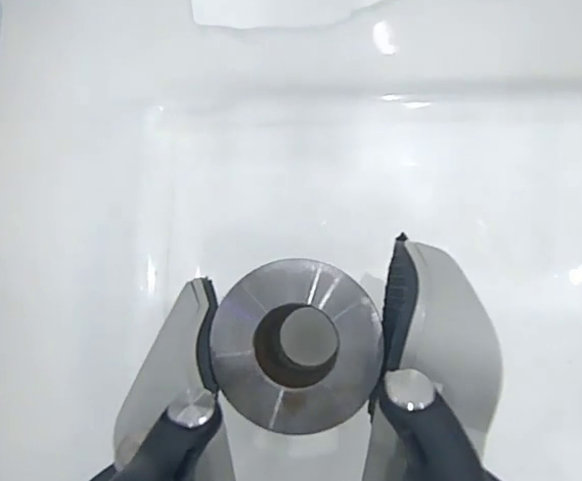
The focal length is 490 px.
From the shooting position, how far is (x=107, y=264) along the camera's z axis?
168mm

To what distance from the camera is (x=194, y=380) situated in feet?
0.315

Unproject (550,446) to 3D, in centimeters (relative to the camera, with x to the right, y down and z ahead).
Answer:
(8.2, 6.5, 14.3)

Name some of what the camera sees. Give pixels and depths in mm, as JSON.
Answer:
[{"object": "bin floor", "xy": [558, 337], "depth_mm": 147}]

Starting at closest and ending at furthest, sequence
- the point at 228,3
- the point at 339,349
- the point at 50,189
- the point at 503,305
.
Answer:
the point at 339,349, the point at 228,3, the point at 503,305, the point at 50,189

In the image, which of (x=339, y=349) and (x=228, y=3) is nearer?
(x=339, y=349)

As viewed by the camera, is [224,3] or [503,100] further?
[503,100]

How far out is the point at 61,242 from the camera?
0.560 feet

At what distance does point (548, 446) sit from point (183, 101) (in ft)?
0.542

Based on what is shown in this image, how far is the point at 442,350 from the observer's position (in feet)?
0.312

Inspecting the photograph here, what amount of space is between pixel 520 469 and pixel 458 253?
7.2cm

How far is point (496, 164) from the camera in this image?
0.157 metres

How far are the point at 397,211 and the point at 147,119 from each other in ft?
0.296

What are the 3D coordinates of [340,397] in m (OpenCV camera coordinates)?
(0.010, 0.033, 0.101)

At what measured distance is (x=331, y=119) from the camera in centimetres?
16.6

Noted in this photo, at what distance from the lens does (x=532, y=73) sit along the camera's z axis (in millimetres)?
157

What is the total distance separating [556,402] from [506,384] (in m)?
0.017

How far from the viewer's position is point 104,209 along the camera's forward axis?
0.171m
